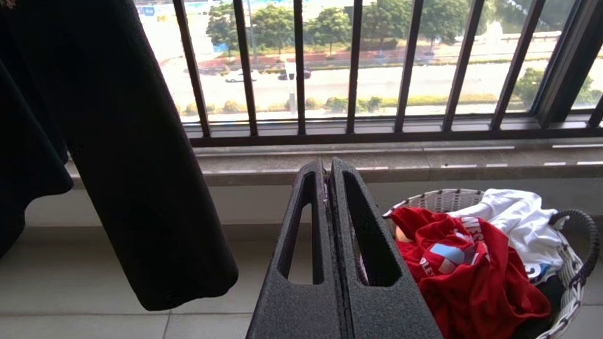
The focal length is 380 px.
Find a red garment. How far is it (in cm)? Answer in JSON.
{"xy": [483, 298], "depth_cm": 55.2}
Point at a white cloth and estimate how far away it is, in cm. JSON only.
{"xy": [510, 207], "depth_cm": 73.6}
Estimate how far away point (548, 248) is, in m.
0.667
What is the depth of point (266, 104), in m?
0.997
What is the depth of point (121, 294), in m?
1.044
